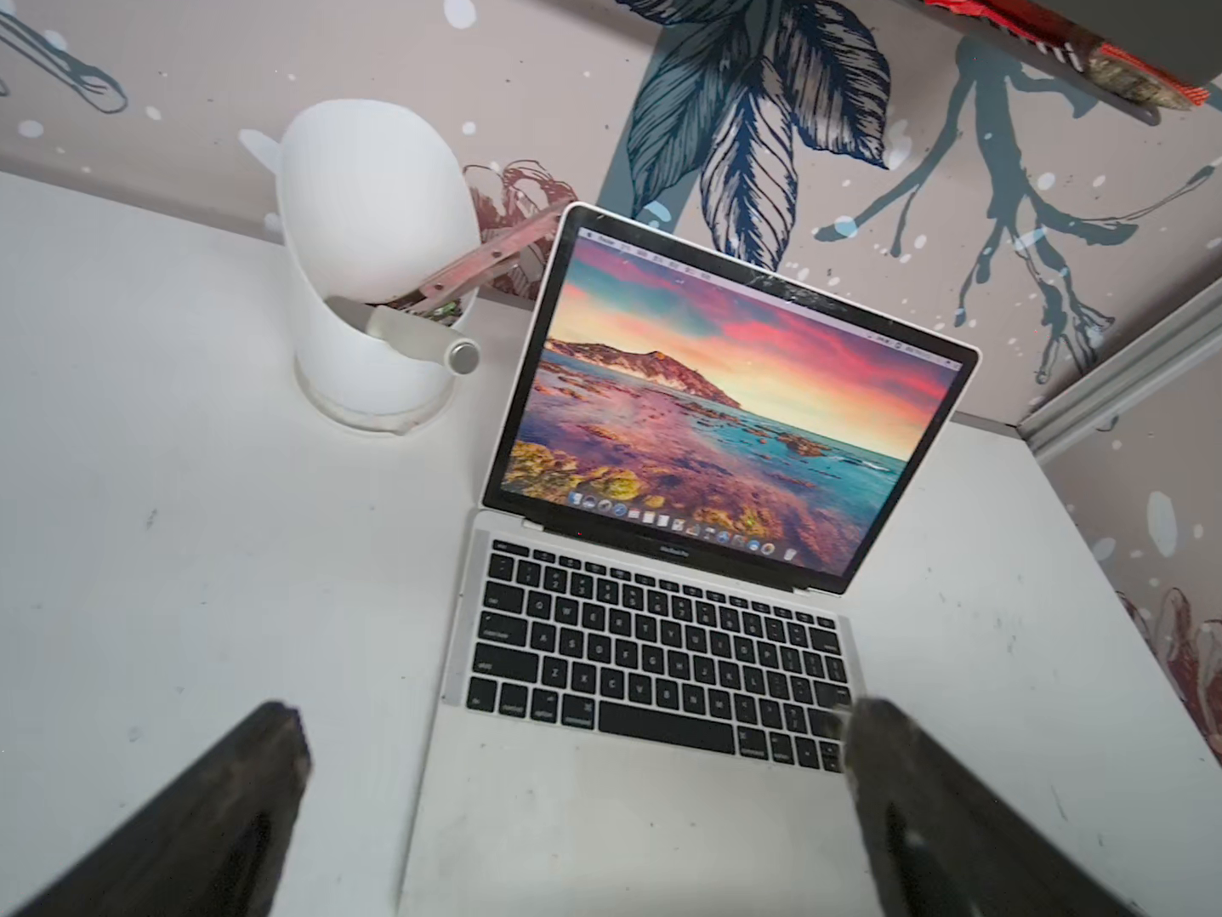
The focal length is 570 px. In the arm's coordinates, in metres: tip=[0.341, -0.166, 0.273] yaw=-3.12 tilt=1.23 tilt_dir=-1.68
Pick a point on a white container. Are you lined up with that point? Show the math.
White container: pixel (372, 253)
Where the gripper would land if lowered straight down: (396, 876)
Error right in the picture ≈ -0.090 m
Error up in the picture ≈ 0.303 m
Picture right, in the arm's axes = (cos(yaw), sin(yaw)) = (cos(-3.12), sin(-3.12)) = (-1.000, -0.022)
Picture up, in the arm's axes = (-sin(yaw), cos(yaw)) = (0.022, -1.000)
Move = error right × picture right + error up × picture up = -0.090 × (-1.000, -0.022) + 0.303 × (0.022, -1.000) = (0.097, -0.301) m
Goal = tip + move = (0.341, -0.166) + (0.097, -0.301) = (0.438, -0.467) m
Length of the move = √(0.097² + (-0.301)²) = 0.316 m
Lined up (within 0.02 m)? 0.316 ≥ 0.02, so no
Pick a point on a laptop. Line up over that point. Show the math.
Laptop: pixel (656, 652)
Where the gripper would land if lowered straight down: (396, 876)
Error right in the picture ≈ 0.147 m
Error up in the picture ≈ 0.115 m
Picture right, in the arm's axes = (cos(yaw), sin(yaw)) = (cos(-3.12), sin(-3.12)) = (-1.000, -0.022)
Picture up, in the arm's axes = (-sin(yaw), cos(yaw)) = (0.022, -1.000)
Move = error right × picture right + error up × picture up = 0.147 × (-1.000, -0.022) + 0.115 × (0.022, -1.000) = (-0.144, -0.118) m
Goal = tip + move = (0.341, -0.166) + (-0.144, -0.118) = (0.197, -0.284) m
Length of the move = √((-0.144)² + (-0.118)²) = 0.186 m
Lined up before the move (within 0.02 m)? 0.186 ≥ 0.02, so no
